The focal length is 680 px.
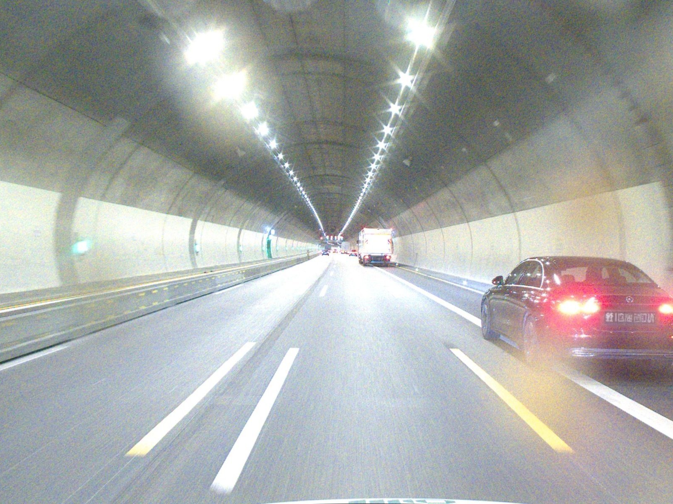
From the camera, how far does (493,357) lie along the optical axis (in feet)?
32.5

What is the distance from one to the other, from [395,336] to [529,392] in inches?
190

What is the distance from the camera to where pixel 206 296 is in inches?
843

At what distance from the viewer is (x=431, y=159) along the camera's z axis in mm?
34899

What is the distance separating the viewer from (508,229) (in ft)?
93.8

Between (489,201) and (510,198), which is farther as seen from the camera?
(489,201)

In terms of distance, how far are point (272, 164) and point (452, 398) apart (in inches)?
1704

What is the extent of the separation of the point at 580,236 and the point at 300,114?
1851 centimetres

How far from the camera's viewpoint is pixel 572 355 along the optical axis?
7602mm

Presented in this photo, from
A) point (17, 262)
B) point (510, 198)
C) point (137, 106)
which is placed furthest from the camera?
point (510, 198)

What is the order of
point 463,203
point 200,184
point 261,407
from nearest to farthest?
point 261,407
point 463,203
point 200,184

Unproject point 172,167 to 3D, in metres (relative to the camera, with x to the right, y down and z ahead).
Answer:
(-7.86, -3.87, 32.94)

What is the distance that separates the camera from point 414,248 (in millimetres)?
65807

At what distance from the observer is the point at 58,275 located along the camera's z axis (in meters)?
23.5

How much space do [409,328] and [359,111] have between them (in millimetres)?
20952

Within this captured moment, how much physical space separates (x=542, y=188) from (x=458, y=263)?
18.8 meters

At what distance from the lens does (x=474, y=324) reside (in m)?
14.3

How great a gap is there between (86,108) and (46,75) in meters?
3.37

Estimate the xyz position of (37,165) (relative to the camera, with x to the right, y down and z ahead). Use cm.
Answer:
(-900, -249, 2086)

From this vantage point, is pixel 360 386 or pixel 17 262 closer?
pixel 360 386

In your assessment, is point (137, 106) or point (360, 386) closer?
point (360, 386)

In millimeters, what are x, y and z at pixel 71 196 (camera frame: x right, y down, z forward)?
(-9254, -1851, 24141)

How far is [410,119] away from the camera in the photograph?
1176 inches
